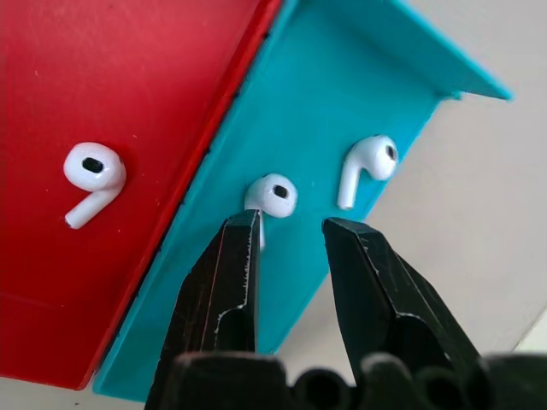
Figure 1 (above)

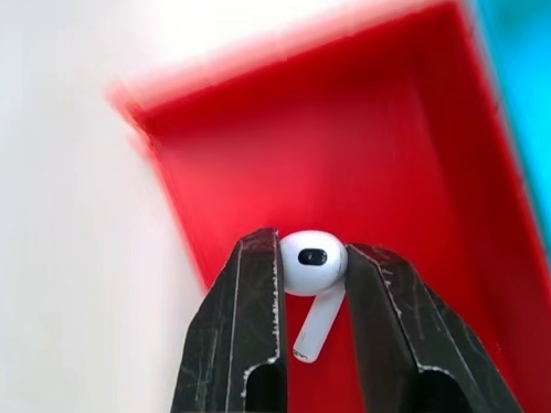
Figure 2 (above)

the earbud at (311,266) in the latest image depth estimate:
95 mm
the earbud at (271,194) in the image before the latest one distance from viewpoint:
112 mm
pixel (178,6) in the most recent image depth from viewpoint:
114 mm
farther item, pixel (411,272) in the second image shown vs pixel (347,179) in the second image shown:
pixel (347,179) in the second image shown
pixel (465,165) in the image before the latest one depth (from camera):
139 mm
